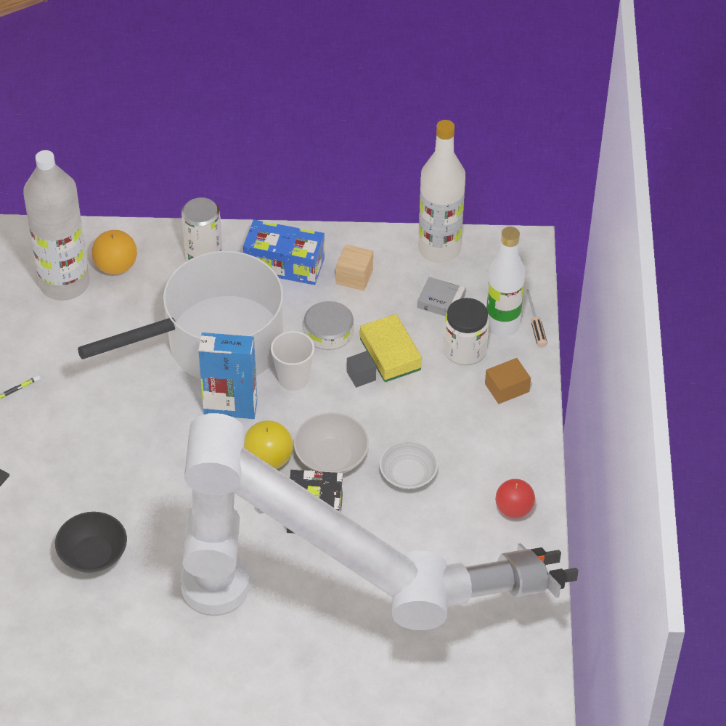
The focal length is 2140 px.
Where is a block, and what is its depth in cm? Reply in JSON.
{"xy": [507, 380], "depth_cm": 357.2}
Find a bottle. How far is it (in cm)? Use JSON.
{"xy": [506, 286], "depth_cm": 357.8}
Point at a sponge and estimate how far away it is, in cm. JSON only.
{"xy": [390, 348], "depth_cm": 361.8}
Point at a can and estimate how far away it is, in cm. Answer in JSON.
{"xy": [329, 324], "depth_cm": 365.0}
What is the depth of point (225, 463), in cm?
303.2
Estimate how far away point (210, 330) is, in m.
3.681
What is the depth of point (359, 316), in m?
3.708
